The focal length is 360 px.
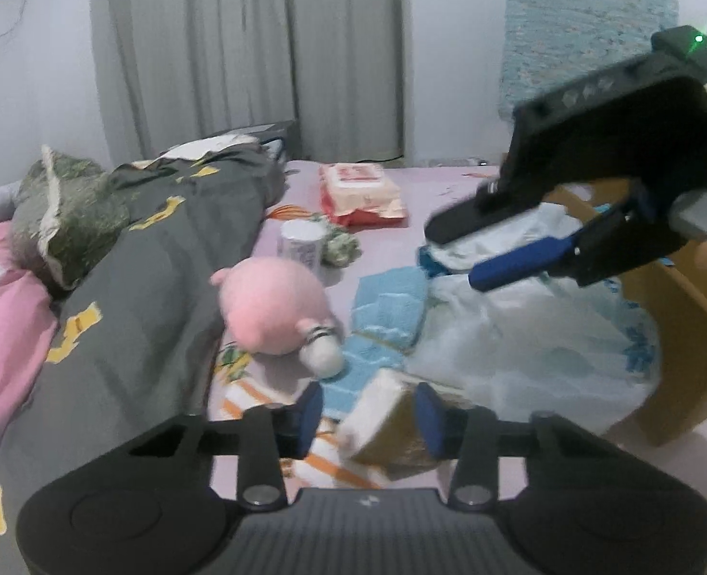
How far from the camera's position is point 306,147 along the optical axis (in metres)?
2.38

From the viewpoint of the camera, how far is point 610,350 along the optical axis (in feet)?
0.58

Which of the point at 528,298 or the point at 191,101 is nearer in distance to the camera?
the point at 528,298

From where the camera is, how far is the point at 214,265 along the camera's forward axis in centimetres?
36.6

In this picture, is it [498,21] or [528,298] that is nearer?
[528,298]

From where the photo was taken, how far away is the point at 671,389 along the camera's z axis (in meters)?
0.18

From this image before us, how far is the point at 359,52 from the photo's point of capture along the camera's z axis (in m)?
1.99

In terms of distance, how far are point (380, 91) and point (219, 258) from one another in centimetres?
221.3

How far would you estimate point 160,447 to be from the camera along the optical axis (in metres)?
0.08

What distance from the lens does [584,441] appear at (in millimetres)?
70

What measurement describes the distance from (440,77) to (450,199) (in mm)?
1756

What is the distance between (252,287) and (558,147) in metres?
0.21

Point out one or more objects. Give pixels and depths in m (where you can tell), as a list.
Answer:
- red-and-pink flat soft pack (363, 194): 0.491 m
- lilac bed sheet (442, 189): 0.632 m
- small white-and-tan tissue pack (389, 435)

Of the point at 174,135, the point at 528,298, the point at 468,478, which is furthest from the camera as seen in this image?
the point at 174,135

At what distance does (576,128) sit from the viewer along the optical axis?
0.332ft

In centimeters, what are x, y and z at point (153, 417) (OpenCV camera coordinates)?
(-14.1, 8.8, 21.1)

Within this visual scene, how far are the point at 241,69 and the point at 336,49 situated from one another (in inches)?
24.75

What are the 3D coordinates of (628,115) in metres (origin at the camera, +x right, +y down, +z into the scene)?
(0.097, -0.064, 0.089)
